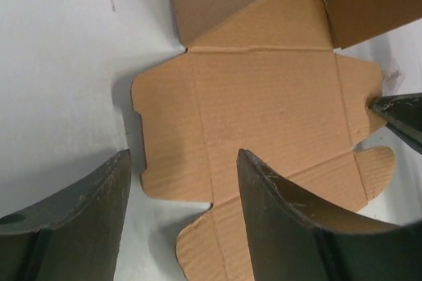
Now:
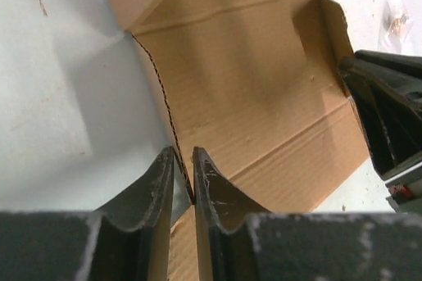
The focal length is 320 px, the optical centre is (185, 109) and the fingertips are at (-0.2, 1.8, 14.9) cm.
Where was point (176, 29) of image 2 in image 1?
[221, 55]
